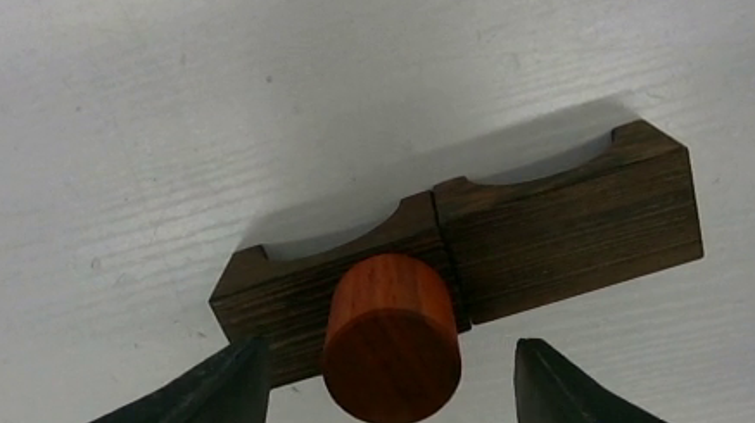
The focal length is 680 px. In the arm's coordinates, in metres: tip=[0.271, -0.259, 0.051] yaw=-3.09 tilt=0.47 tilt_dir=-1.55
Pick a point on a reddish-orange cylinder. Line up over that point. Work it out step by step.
Reddish-orange cylinder: at (391, 339)
Where the gripper would land: (385, 384)
Gap right in the picture ≈ 0.002 m
Gap up in the picture ≈ 0.013 m
Picture right, in the arm's axes = (cos(yaw), sin(yaw)) = (cos(-3.09), sin(-3.09)) = (-0.999, -0.052)
Picture up, in the arm's axes = (-sin(yaw), cos(yaw)) = (0.052, -0.999)
Move = gap right · picture right + gap up · picture up = 0.002 · (-0.999, -0.052) + 0.013 · (0.052, -0.999) = (-0.001, -0.013) m
New position = tip + move = (0.271, -0.259) + (-0.001, -0.013) = (0.270, -0.272) m
Distance to move = √((-0.001)² + (-0.013)²) = 0.013 m
Lined up before the move (within 0.02 m)? 0.013 < 0.02, so yes
